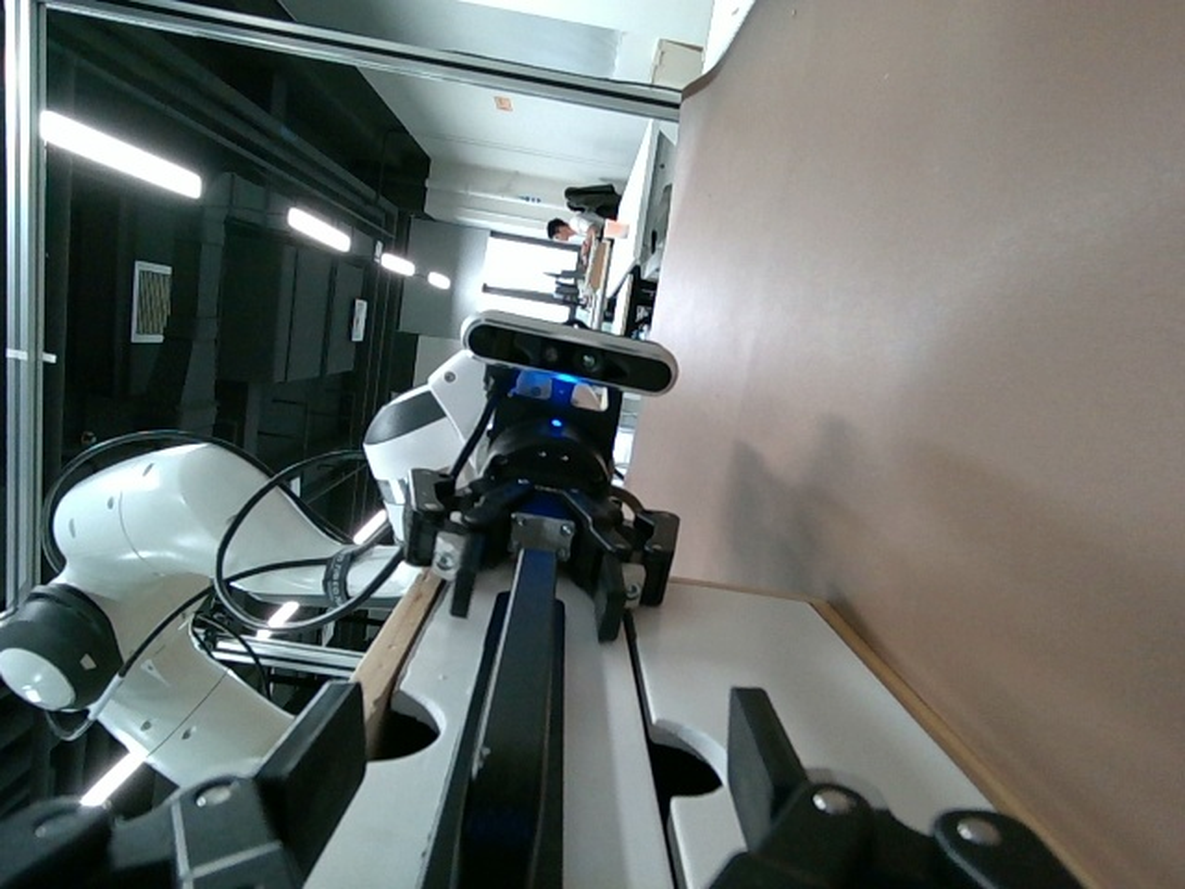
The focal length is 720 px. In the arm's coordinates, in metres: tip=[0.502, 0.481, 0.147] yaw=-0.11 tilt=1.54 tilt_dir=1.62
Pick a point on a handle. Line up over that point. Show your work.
Handle: pixel (528, 706)
Spot straight below the gripper: (549, 708)
Offset right in the picture ≈ 0.001 m
Offset up in the picture ≈ -0.003 m
Picture right, in the arm's axes = (cos(yaw), sin(yaw)) = (cos(-0.11), sin(-0.11)) = (0.994, -0.110)
Picture up, in the arm's axes = (-sin(yaw), cos(yaw)) = (0.110, 0.994)
Move = offset right × picture right + offset up × picture up = 0.001 × (0.994, -0.110) + (-0.003) × (0.110, 0.994) = (0.001, -0.003) m
Target = tip + move = (0.502, 0.481) + (0.001, -0.003) = (0.503, 0.478) m
Length of the move = √(0.001² + (-0.003)²) = 0.003 m
Lined up to begin with (within 0.02 m)? 0.003 < 0.02, so yes
